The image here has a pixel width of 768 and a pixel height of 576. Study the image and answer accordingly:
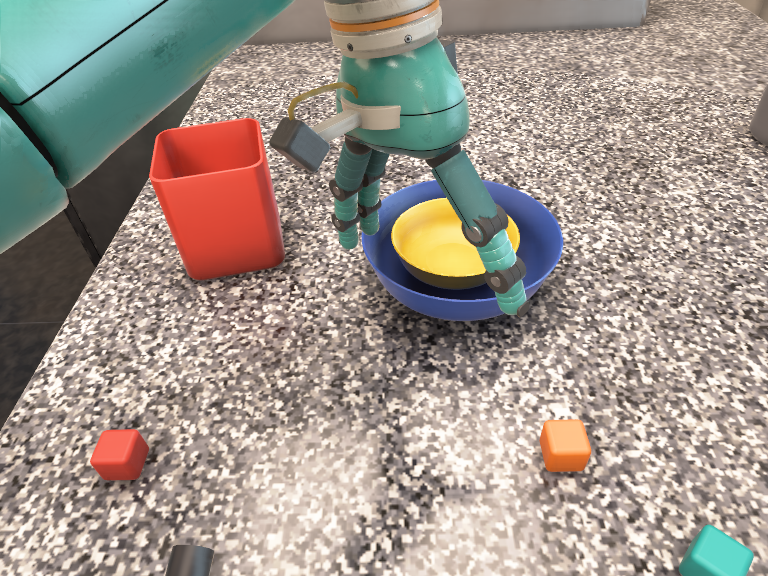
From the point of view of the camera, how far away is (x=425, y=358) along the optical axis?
0.467m

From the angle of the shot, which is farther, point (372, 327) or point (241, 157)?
point (241, 157)

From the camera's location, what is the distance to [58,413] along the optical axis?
17.44 inches

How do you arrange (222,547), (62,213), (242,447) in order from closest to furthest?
1. (222,547)
2. (242,447)
3. (62,213)

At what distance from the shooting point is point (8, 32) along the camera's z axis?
136 millimetres

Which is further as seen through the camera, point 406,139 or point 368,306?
point 368,306

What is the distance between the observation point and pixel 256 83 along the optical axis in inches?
35.73

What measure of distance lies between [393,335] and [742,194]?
17.48 inches

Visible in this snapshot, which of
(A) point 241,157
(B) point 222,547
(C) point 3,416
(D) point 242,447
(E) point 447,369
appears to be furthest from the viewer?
(C) point 3,416

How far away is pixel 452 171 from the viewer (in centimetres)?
30.7

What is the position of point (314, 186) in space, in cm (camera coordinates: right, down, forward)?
(-8.6, -12.5, 67.1)

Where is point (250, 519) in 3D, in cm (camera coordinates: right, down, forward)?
(-9.1, 15.8, 37.2)

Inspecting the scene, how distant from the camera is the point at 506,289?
32.7 centimetres

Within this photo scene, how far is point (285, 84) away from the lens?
0.899 m

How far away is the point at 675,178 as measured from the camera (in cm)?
64.7

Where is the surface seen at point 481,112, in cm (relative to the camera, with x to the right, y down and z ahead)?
(14.2, -25.6, 79.4)

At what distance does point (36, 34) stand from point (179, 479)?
0.333 meters

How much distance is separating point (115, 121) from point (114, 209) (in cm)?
127.8

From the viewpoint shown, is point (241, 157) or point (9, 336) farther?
point (9, 336)

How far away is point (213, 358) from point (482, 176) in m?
0.387

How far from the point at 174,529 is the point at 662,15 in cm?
118.6

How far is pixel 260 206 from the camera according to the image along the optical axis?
0.506 meters

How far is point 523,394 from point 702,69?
0.726m
